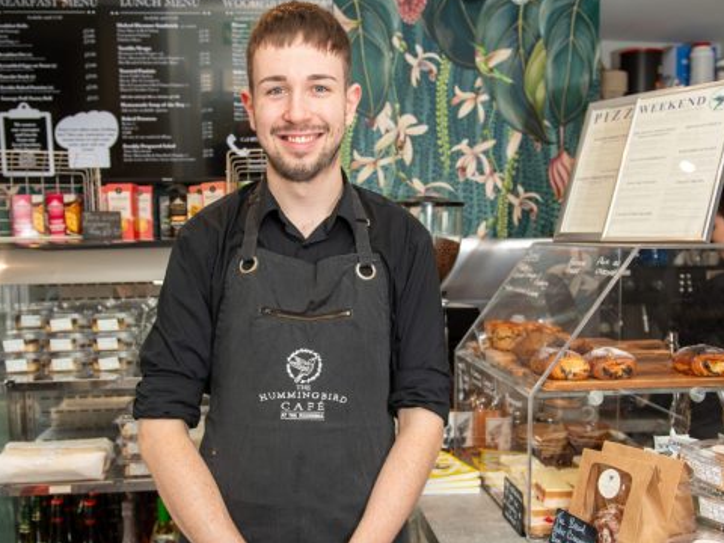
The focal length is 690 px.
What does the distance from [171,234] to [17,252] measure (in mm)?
940

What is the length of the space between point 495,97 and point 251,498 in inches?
98.8

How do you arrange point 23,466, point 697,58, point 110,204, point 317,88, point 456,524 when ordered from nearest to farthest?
point 317,88, point 456,524, point 23,466, point 110,204, point 697,58

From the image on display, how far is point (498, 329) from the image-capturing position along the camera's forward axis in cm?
215

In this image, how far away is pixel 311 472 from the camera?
1.42 metres

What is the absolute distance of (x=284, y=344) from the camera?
140 centimetres

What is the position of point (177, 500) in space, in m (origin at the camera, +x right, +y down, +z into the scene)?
(-0.36, 0.45, 1.35)

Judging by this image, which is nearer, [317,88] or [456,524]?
[317,88]

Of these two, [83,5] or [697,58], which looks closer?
[83,5]

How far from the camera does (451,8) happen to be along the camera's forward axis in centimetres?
331

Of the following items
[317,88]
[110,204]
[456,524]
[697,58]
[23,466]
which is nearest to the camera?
[317,88]

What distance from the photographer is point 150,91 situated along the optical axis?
3018mm

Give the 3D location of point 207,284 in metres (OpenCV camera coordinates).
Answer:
(-0.33, 0.03, 1.46)

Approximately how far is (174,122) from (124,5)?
54 centimetres

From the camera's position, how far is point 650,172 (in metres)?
2.06

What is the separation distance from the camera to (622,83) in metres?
3.66

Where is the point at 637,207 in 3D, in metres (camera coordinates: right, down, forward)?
(0.81, -0.19, 2.06)

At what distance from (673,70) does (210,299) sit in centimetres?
349

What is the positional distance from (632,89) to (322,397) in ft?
10.4

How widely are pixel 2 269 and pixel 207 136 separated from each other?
1.22m

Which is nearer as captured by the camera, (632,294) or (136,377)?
(632,294)

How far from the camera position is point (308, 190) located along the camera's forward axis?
1.50 m

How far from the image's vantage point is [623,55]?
3.88m
